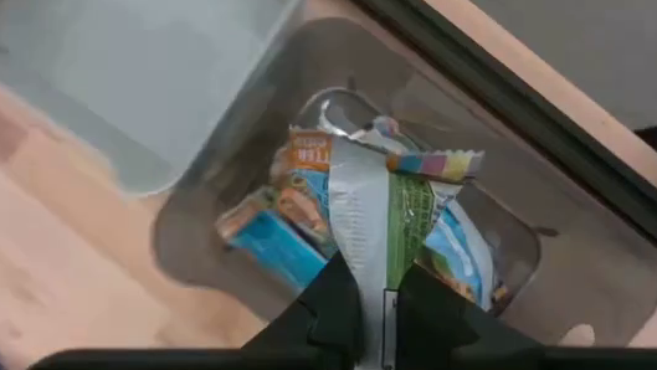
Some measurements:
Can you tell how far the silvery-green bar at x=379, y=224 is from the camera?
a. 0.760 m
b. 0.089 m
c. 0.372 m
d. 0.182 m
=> b. 0.089 m
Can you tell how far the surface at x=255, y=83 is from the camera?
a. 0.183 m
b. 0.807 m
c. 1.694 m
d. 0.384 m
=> a. 0.183 m
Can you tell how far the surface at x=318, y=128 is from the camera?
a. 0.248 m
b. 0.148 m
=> a. 0.248 m
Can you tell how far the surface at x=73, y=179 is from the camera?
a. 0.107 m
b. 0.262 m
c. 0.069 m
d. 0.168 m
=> b. 0.262 m
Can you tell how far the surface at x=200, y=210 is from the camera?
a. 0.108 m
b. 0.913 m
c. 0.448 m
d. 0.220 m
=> d. 0.220 m
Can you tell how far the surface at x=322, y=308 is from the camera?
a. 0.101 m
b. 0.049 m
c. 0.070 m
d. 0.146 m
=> c. 0.070 m
